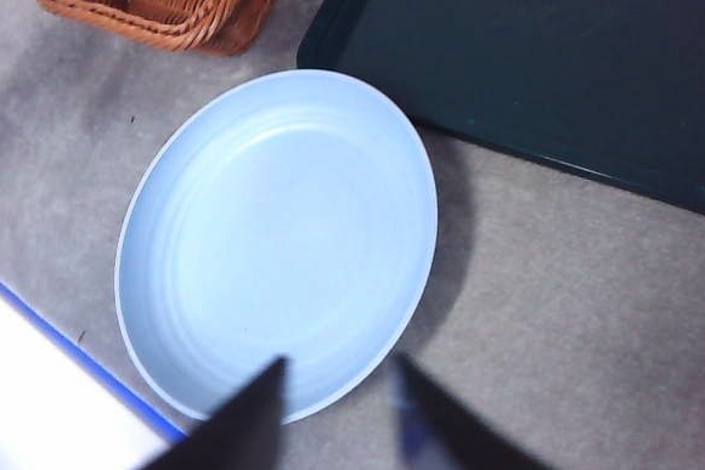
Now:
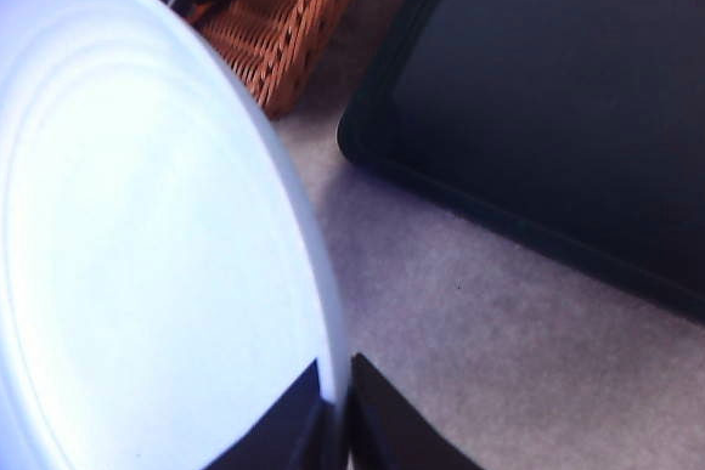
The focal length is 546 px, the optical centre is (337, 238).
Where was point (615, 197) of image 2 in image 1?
[559, 87]
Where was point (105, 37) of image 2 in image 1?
out of view
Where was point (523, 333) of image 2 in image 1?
[476, 221]
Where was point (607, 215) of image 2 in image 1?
[552, 104]
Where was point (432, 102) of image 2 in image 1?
[387, 23]
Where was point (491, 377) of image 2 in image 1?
[446, 265]
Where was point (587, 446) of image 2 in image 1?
[539, 318]
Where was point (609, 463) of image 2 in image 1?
[560, 331]
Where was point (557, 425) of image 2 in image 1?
[509, 302]
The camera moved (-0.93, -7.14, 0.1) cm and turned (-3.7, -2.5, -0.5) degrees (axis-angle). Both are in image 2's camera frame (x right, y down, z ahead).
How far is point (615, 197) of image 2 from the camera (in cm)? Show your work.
Same point in image 1: (559, 87)
Lens distortion: small
Corrected for the turn = (559, 87) rotated by (3.7, 2.5, 0.5) degrees = (594, 47)
Shift in y = 47 - 197 = -150 px
Pixels from centre = 47 - 238 = -191 px
Depth = (focal length × move down - pixels from centre × move ahead) / shift = (546 × (-7.14) - (-191) × 0.1) / (-150) = (-3898.44 - (-19.1)) / (-150) = -3879.34 / (-150) = 25.9 cm
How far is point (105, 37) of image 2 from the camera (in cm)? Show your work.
Same point in image 1: out of view, so can't triangulate
Estimated depth ≈ 15.4 cm
